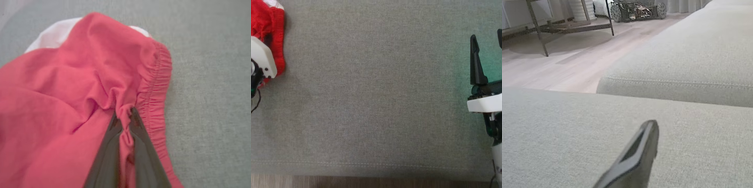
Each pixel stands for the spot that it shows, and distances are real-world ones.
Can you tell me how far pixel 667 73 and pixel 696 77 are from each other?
70 mm

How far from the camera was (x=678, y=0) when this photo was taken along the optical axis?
11.982 ft

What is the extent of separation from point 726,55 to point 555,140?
0.42 metres

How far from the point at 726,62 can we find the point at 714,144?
1.123 ft

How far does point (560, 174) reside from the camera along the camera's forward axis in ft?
0.84

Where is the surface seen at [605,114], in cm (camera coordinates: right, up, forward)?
(-2.8, -2.8, 36.4)

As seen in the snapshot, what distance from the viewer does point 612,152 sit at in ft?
0.89

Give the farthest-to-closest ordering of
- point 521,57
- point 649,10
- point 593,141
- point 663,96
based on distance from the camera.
1. point 649,10
2. point 521,57
3. point 663,96
4. point 593,141

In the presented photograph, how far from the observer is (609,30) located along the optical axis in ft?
9.69

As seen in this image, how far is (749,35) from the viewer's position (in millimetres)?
685

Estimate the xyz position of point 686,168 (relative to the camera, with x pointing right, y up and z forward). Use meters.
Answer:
(0.052, -0.068, 0.223)

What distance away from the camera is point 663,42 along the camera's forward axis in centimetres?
74.6

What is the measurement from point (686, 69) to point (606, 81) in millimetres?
190

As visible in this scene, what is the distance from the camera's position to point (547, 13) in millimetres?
3030

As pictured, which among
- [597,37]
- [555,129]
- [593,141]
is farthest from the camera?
[597,37]

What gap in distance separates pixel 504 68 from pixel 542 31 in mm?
877

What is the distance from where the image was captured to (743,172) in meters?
0.20

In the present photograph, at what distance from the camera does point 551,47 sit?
8.112 feet

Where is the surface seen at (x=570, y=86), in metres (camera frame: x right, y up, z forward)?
(-0.296, 0.038, 1.546)

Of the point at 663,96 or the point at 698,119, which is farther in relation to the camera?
the point at 663,96

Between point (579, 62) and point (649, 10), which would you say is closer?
point (579, 62)

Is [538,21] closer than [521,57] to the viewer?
No

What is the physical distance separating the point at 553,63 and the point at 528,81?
1.074 ft
